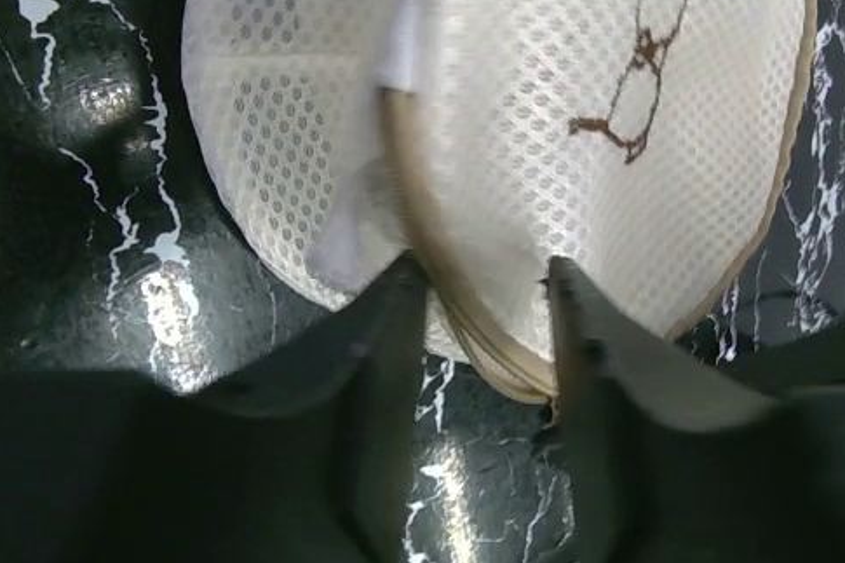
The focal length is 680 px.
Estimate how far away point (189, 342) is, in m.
0.199
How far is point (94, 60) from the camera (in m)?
0.174
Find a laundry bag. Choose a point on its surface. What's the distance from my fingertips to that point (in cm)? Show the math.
Where the fingertips would meet: pixel (490, 270), depth ≈ 14.9 cm
Laundry bag: pixel (499, 20), depth ≈ 13.2 cm
Ahead = object depth − fingertip depth = 13.2 − 14.9 = -1.7 cm
Right of the fingertips ≈ 0.2 cm
Down from the fingertips ≈ -5.1 cm
Total distance = √(ahead² + right² + down²) = √((-1.7)² + 0.2² + (-5.1)²) = 5.4 cm
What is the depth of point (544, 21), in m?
0.139
